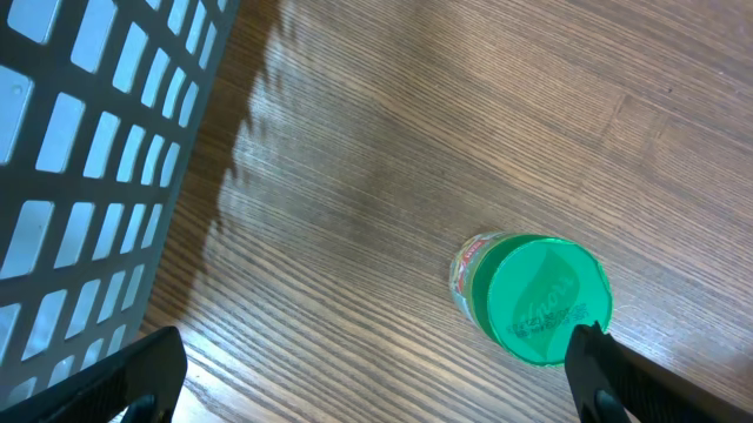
How much reach is still needed along the approach axis to get level with the green jar seen at (530, 283)?
A) 159 mm B) 295 mm C) 86 mm D) 46 mm
C

